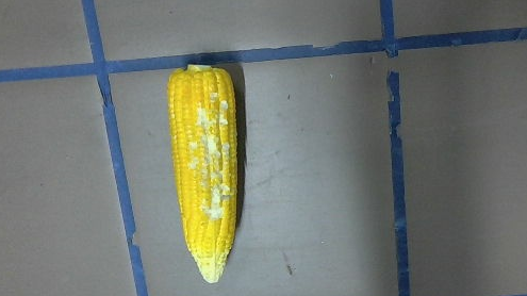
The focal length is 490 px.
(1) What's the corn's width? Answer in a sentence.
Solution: That'd be about 47 millimetres.
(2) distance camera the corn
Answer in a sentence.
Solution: Its depth is about 373 millimetres.
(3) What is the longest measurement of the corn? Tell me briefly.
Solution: Roughly 181 millimetres at its longest.
